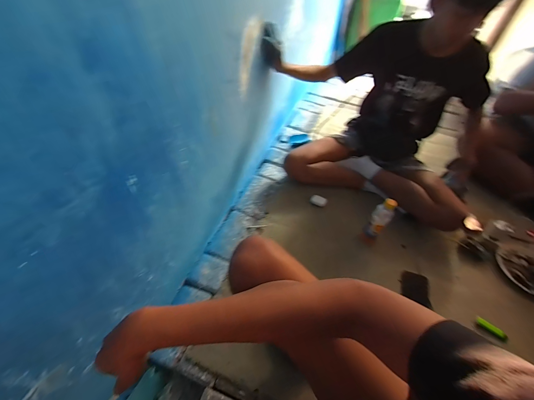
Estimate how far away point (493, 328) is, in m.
0.732
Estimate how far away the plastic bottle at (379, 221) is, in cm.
88.3
